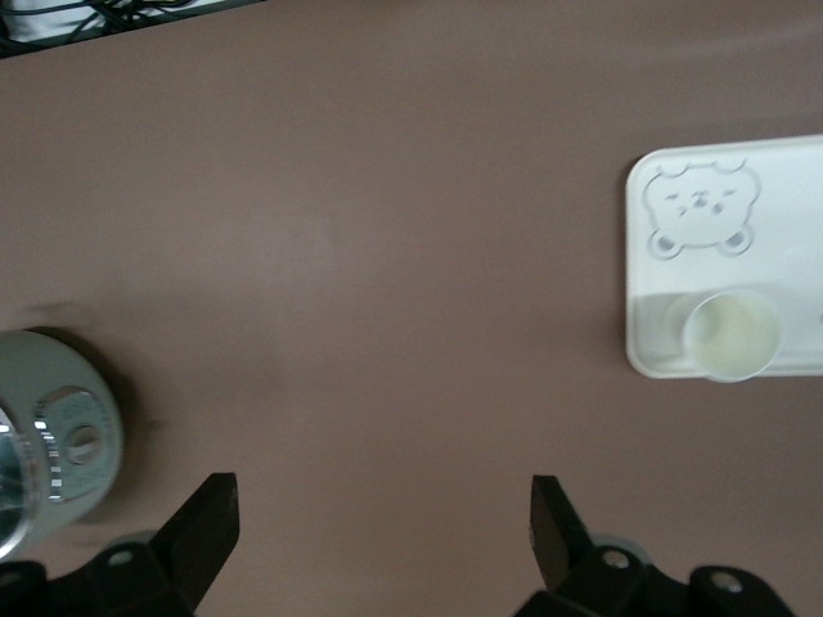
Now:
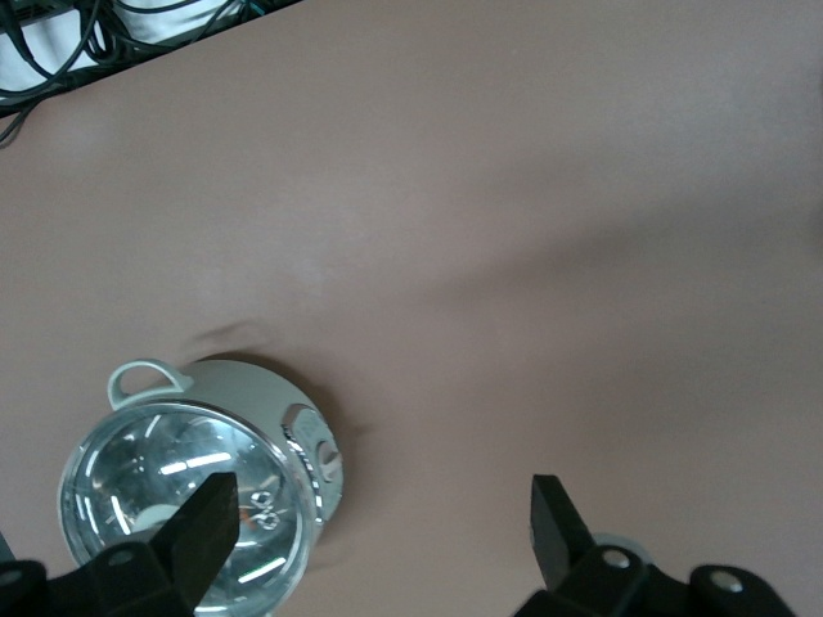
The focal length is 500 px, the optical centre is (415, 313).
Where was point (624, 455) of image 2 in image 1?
[384, 509]
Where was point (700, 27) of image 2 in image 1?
[503, 112]
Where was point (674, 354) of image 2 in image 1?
[443, 422]
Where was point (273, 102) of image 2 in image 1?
[119, 112]
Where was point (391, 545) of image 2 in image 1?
hidden
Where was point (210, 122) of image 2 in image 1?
[65, 119]
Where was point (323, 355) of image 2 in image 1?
[131, 348]
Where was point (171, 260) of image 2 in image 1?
[17, 234]
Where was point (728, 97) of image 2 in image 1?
[523, 183]
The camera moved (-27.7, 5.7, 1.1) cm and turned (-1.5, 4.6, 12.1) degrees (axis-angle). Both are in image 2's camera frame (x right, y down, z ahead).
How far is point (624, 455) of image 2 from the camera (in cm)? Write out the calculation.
In image 1: (384, 509)
Lens distortion: small
With the camera's turn undone = (384, 509) rotated by (1.5, -4.6, -12.1) degrees = (385, 501)
Parallax in x = 385 − 624 = -239 px
Pixels from centre = 385 − 415 = -30 px
Depth = (focal length × move right − pixels from centre × move ahead) ÷ parallax = (500 × (-27.7) − (-30) × 1.1) ÷ (-239) = (-13850 − (-33)) ÷ (-239) = -13817 ÷ (-239) = 57.8 cm
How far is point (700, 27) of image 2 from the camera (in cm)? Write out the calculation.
In image 1: (503, 112)
Lens distortion: small
With the camera's turn undone = (503, 112) rotated by (1.5, -4.6, -12.1) degrees = (418, 88)
Parallax in x = 418 − 700 = -282 px
Pixels from centre = 418 − 415 = 3 px
Depth = (focal length × move right − pixels from centre × move ahead) ÷ parallax = (500 × (-27.7) − 3 × 1.1) ÷ (-282) = (-13850 − 3.3) ÷ (-282) = -13853.3 ÷ (-282) = 49.1 cm
